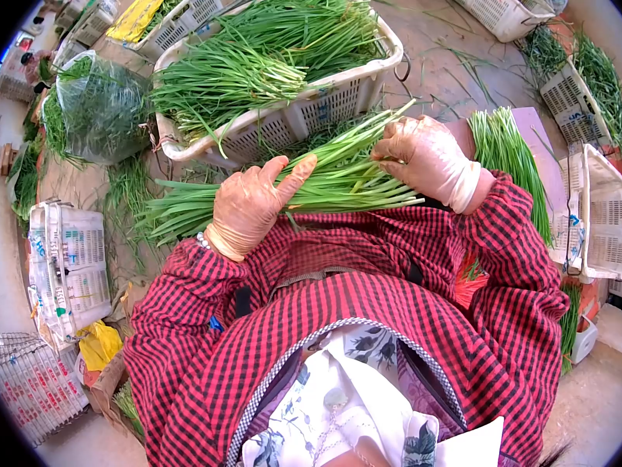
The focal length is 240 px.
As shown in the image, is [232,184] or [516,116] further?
[516,116]

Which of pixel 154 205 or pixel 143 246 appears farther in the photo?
pixel 143 246

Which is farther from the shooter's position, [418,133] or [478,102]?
[478,102]

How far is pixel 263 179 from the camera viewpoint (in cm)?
28.0

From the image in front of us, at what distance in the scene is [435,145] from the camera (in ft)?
0.739

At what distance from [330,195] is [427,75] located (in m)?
0.866

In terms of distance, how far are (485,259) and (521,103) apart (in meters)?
1.094

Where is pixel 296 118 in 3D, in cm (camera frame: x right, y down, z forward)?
(-4.2, -31.6, 60.2)

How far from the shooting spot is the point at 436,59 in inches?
27.93

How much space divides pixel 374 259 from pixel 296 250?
0.146 metres

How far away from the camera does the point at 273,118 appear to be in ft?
1.850

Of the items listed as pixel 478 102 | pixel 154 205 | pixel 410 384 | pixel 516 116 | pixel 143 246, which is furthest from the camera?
pixel 143 246

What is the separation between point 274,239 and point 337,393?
36.1 cm

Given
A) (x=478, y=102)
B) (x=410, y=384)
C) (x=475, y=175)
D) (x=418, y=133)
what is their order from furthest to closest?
(x=478, y=102) > (x=418, y=133) > (x=475, y=175) > (x=410, y=384)

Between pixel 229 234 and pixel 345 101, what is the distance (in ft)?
1.767

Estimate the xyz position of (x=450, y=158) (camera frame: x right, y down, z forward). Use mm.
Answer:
(152, -82, 220)

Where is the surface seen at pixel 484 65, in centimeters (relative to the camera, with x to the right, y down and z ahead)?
(79.4, -78.6, 67.4)

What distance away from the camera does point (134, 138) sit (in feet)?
2.552

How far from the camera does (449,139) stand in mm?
228

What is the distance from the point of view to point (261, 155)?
0.750 meters

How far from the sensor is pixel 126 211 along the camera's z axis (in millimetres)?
932

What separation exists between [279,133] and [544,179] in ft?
2.715

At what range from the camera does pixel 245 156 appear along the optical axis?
71.2cm
